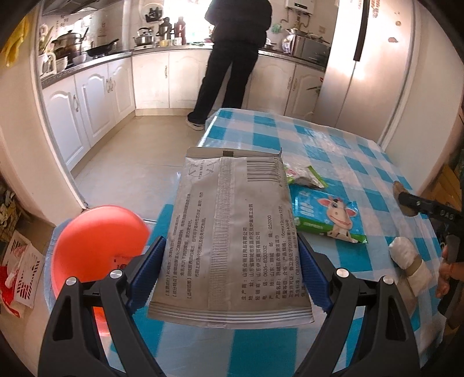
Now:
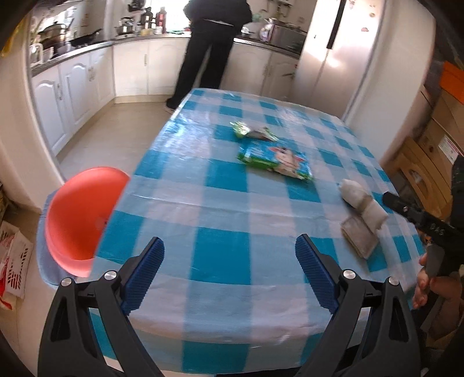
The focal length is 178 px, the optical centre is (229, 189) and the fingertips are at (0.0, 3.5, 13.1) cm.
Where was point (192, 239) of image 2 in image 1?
[228, 341]
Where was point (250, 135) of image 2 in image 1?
[296, 182]
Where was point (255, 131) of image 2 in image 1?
[303, 177]
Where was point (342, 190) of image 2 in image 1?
[393, 250]
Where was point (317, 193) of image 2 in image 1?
[369, 258]
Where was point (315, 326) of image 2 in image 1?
out of view
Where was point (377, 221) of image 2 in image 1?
[422, 286]
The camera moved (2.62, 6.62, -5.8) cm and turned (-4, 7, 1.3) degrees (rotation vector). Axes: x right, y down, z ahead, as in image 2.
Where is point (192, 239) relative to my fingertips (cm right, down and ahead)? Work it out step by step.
In image 1: (228, 341)
Lens distortion: too large to triangulate
Estimated depth ≈ 16.8 cm
Right of the camera ≈ -3.7 cm
Down from the camera ≈ 4.9 cm
Offset = (right, down, depth) - fingertips = (-3.7, 4.9, 16.8) - (0.0, 3.5, 13.1) = (-3.7, 1.4, 3.7) cm
Between the fingers? no
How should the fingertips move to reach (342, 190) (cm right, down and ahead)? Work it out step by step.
In image 1: (393, 250)
Lens distortion: too large to triangulate
Estimated depth ≈ 24.7 cm
Right of the camera ≈ 18.2 cm
Down from the camera ≈ 0.2 cm
Offset = (right, down, depth) - fingertips = (18.2, 0.2, 24.7) - (0.0, 3.5, 13.1) = (18.2, -3.3, 11.6) cm
Between the fingers? no
